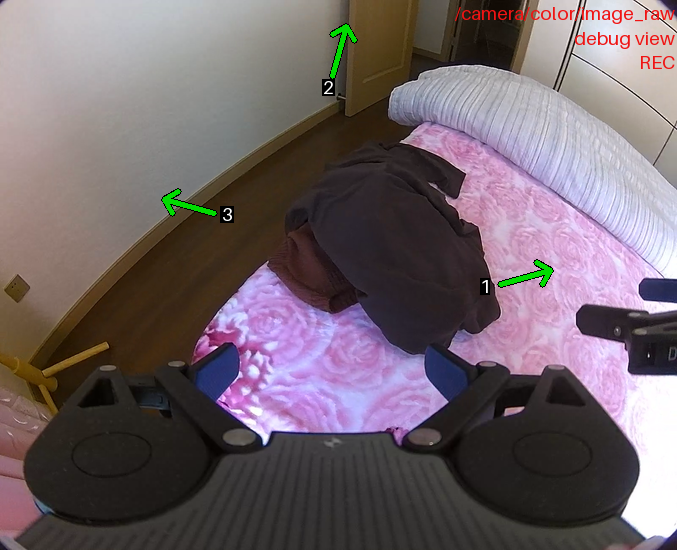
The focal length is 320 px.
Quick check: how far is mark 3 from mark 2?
1268 millimeters or so.
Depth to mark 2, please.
It's 1265 millimeters away.
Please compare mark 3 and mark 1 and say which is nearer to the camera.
Mark 1 is closest.
